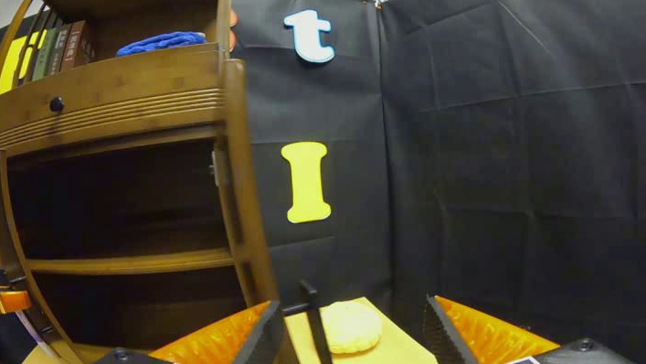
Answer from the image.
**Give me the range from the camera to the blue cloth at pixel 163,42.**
Approximately 14.5 centimeters.

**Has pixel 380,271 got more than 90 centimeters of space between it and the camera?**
no

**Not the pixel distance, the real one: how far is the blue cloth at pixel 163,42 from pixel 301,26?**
They're about 26.7 centimeters apart.

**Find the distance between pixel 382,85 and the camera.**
Maybe 41.4 centimeters.

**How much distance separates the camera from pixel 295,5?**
About 35.7 centimeters.

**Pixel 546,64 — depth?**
Roughly 19.4 centimeters.

